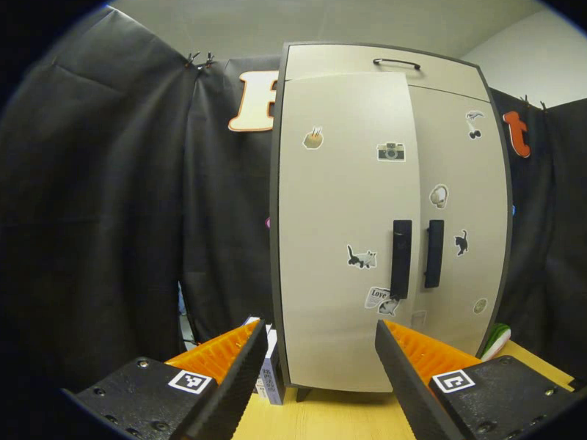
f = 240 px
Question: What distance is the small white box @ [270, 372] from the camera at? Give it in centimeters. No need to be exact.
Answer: It's 45 cm away.

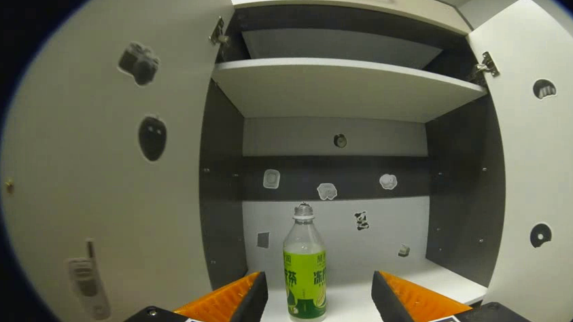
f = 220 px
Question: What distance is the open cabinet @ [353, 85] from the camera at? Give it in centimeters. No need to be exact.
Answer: It's 34 cm away.

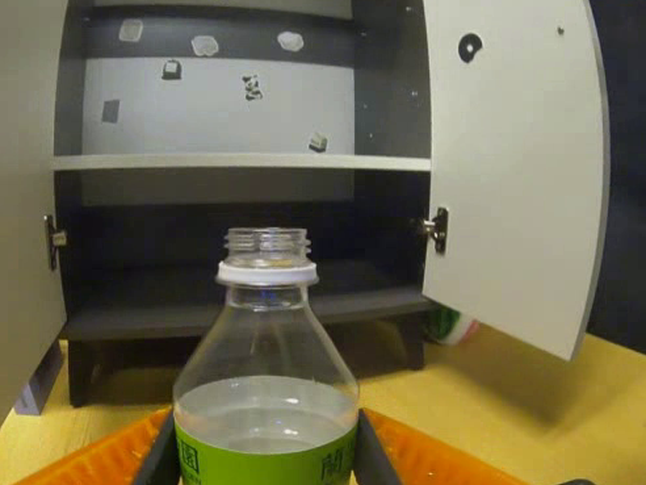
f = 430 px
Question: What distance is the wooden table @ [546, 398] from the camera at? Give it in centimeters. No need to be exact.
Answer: It's 47 cm away.

